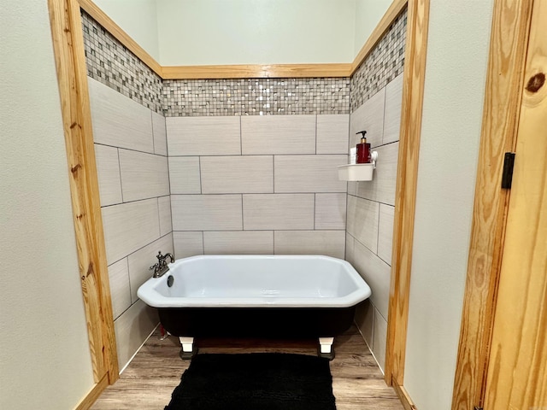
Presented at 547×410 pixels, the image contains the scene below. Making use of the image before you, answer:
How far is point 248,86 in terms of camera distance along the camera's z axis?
2.01m

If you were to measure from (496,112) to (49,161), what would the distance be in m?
1.66

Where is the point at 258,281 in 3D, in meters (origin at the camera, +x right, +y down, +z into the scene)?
(-0.13, 0.67, 2.08)

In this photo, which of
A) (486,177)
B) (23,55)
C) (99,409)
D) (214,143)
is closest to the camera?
(486,177)

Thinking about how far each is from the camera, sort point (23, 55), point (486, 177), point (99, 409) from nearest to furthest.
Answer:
point (486, 177) < point (23, 55) < point (99, 409)

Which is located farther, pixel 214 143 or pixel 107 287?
pixel 214 143

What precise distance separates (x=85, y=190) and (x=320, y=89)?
1810mm

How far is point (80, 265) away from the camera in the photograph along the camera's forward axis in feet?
3.90

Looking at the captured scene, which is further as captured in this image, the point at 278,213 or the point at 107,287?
the point at 278,213

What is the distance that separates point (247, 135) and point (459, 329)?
1.83 m

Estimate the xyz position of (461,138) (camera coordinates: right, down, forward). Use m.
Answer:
(0.66, -0.23, 0.84)

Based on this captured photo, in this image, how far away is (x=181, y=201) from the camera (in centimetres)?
215

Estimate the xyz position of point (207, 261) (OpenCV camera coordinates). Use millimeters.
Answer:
(-579, 497, 2074)

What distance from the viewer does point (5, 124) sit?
0.87 meters

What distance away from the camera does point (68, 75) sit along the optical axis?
110 cm

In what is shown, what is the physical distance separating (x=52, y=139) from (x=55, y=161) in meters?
0.10

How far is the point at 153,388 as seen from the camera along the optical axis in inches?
53.4

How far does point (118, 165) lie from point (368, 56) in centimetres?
178

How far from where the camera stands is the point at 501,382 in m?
0.73

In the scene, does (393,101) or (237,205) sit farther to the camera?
(237,205)

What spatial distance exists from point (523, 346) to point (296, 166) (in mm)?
1675

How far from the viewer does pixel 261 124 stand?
204cm

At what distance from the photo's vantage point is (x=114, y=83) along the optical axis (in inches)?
56.4
